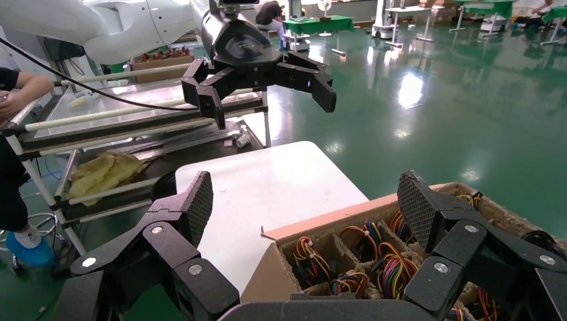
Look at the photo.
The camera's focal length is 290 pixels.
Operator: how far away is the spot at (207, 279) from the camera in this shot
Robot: around 7.9 cm
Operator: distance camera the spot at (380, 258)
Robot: around 41.4 cm
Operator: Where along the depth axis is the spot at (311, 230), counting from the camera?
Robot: around 44.6 cm
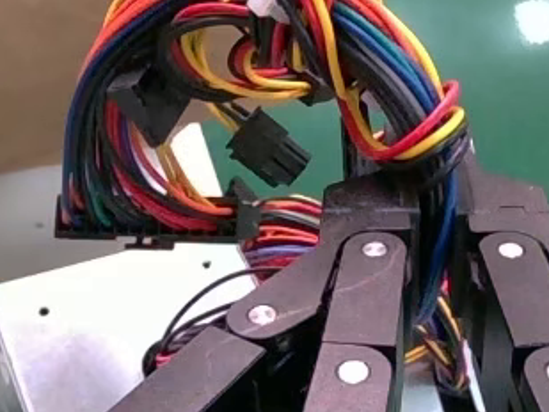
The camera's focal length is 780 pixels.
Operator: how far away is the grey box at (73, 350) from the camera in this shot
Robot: around 25.5 cm
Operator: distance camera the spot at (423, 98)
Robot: around 13.4 cm
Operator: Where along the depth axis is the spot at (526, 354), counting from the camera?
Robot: around 9.4 cm
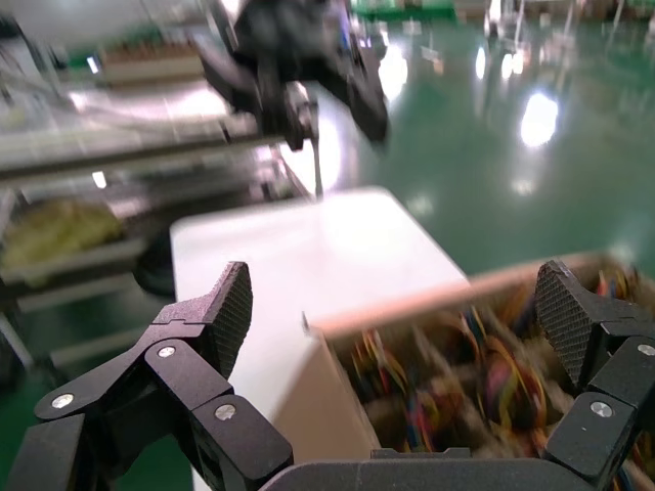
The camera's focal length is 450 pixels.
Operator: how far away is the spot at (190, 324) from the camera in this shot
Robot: around 11.5 cm
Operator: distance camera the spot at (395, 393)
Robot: around 39.7 cm
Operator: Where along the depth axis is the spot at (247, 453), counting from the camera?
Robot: around 7.4 cm
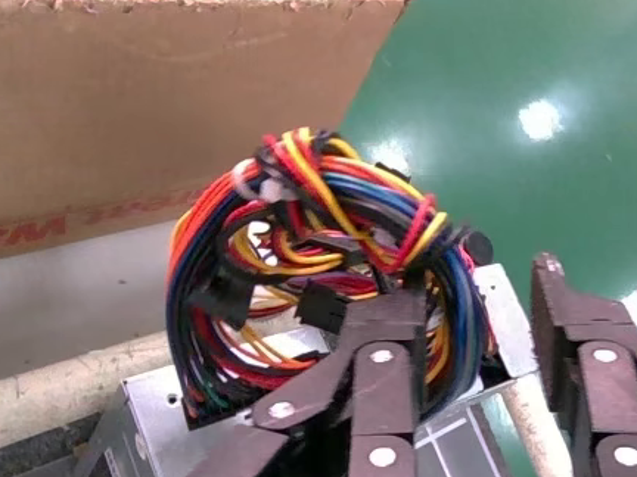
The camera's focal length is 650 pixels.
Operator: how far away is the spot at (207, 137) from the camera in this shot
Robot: around 37.0 cm
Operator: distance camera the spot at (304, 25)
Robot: around 32.9 cm
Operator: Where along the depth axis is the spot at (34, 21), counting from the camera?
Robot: around 25.6 cm
